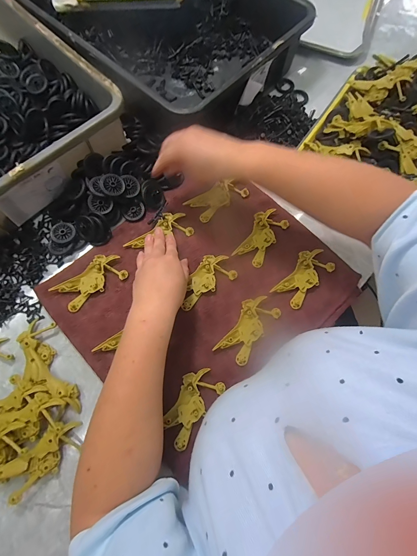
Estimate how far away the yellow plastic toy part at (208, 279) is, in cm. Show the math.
Edge pixels: (182, 309), (236, 271)
Physical span ≈ 10.1 cm
Span in the image = √((236 - 182)² + (309 - 271)²) = 66 px
Focal length ≈ 270 px
Distance from the camera = focal length × physical span / span in the image = 270 × 10.1 / 66 = 41.3 cm
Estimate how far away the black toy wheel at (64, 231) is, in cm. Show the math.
Edge pixels: (49, 233), (76, 233)
Physical span ≈ 4.2 cm
Span in the image = 76 - 49 = 27 px
Distance from the camera = focal length × physical span / span in the image = 270 × 4.2 / 27 = 42.0 cm
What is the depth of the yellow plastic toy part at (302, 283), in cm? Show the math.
Edge pixels: (319, 248), (279, 293)
Physical span ≈ 9.2 cm
Span in the image = √((319 - 279)² + (293 - 248)²) = 60 px
Distance from the camera = focal length × physical span / span in the image = 270 × 9.2 / 60 = 41.4 cm
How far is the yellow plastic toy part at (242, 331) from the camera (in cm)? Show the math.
Edge pixels: (277, 308), (237, 365)
Physical span ≈ 10.0 cm
Span in the image = √((277 - 237)² + (365 - 308)²) = 70 px
Distance from the camera = focal length × physical span / span in the image = 270 × 10.0 / 70 = 38.6 cm
